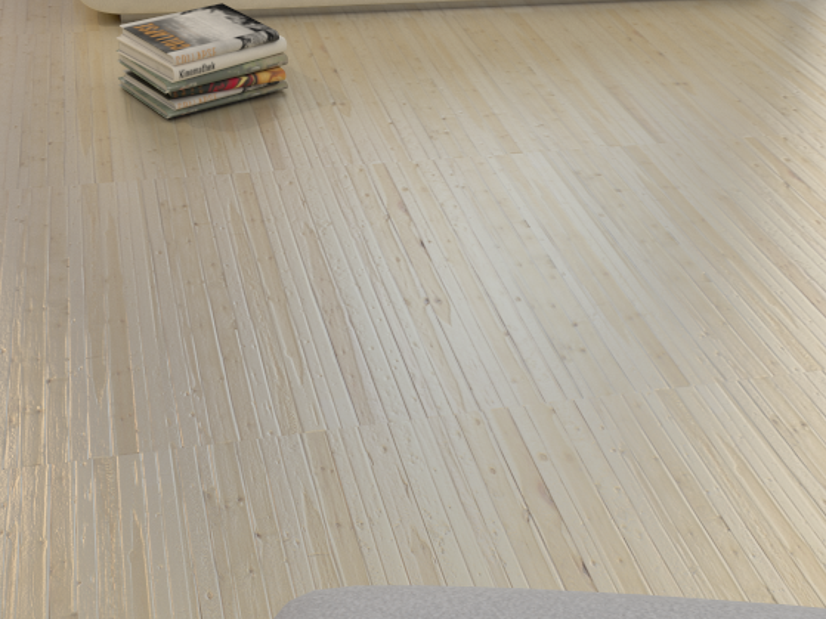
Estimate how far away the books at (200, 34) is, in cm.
312.1
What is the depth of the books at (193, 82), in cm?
315.3
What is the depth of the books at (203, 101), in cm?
317.0
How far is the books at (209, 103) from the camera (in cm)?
318.1
